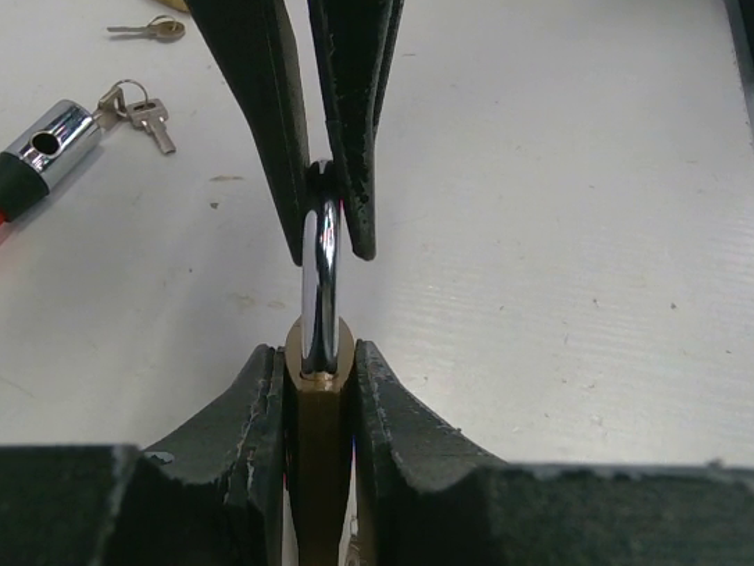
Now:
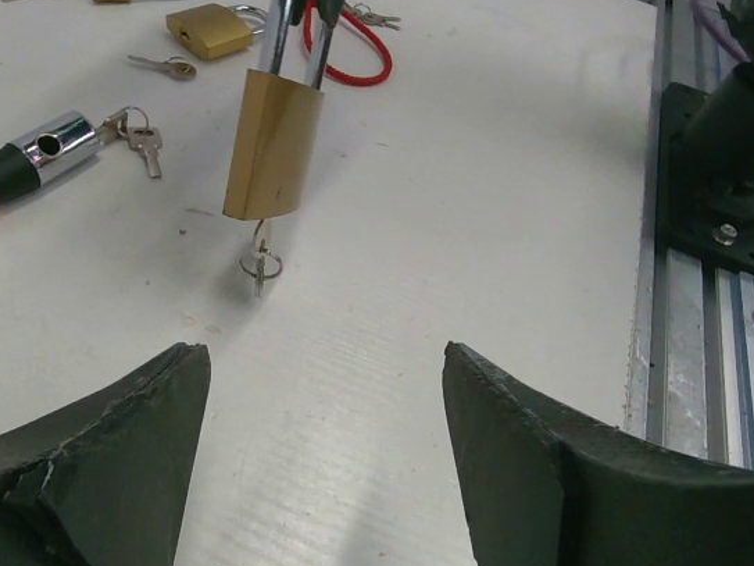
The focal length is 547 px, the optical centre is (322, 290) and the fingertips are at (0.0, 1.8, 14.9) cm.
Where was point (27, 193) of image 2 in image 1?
[37, 203]
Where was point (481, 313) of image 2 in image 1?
[576, 217]
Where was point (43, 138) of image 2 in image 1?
[38, 137]
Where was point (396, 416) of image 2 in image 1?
[509, 357]
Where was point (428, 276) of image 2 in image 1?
[503, 188]
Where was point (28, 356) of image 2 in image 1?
[83, 381]
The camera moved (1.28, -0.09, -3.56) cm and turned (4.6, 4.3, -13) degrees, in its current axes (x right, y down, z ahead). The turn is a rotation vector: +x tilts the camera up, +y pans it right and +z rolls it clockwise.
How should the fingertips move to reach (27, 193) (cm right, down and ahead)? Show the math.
In image 1: (37, 203)
Lens distortion: small, but the shift is too small to rely on once the turn is undone
Depth ≈ 27.7 cm
Right of the camera ≈ -15.2 cm
Down from the camera ≈ -4.9 cm
From the fingertips = (right, down, depth) - fingertips = (-15.2, -4.9, 27.7) - (0.0, 1.8, 14.9) = (-15.2, -6.7, 12.8) cm
Is that point where the fingertips would close? no
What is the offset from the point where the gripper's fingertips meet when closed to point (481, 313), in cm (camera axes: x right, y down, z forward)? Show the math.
In image 1: (576, 217)
Lens distortion: small
Corrected for the turn = (576, 217) rotated by (-4.6, -4.3, 13) degrees = (532, 315)
Disparity in x = 532 - 481 = 51 px
Pixels from centre = 532 - 322 = 210 px
Depth = (focal length · move right - pixels from centre · move ahead) / disparity = (547 · 1.28 - 210 · (-3.56)) / 51 = (700.16 - (-747.6)) / 51 = 1447.76 / 51 = 28.4 cm
Right of the camera = (x - centre x) · depth / focal length = (481 - 322) · 28.4 / 547 = 8.3 cm
Down from the camera = (y - centre y) · depth / focal length = (313 - 290) · 28.4 / 547 = 1.2 cm
From the fingertips = (right, down, depth) - fingertips = (8.3, 1.2, 28.4) - (0.0, 1.8, 14.9) = (8.3, -0.6, 13.5) cm
Is that point where the fingertips would close? no
